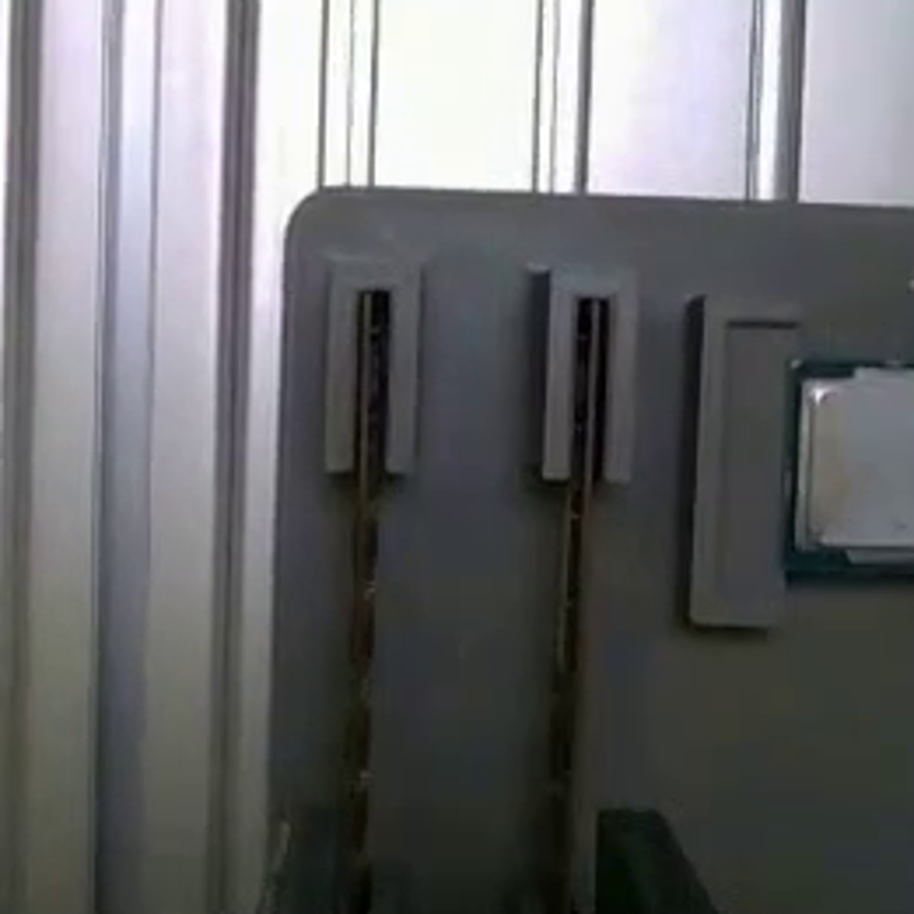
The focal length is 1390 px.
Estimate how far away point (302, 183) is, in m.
0.253
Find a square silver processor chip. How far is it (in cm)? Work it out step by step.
Pixel: (891, 439)
Endpoints: (886, 562), (895, 366)
Apparent span = sqrt((895 - 886)^2 + (562 - 366)^2) = 196 px
Real span ≈ 3.4 cm
Depth = focal length * real span / apparent span = 1390 * 3.4 / 196 = 24.1 cm
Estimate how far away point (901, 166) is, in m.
0.253
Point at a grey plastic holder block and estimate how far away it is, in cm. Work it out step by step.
Pixel: (744, 344)
Endpoints: (740, 628), (744, 302)
Apparent span = sqrt((744 - 740)^2 + (628 - 302)^2) = 326 px
Real span ≈ 5.6 cm
Depth = focal length * real span / apparent span = 1390 * 5.6 / 326 = 23.9 cm
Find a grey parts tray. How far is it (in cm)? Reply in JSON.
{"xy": [908, 772], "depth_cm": 25.1}
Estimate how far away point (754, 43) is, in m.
0.253
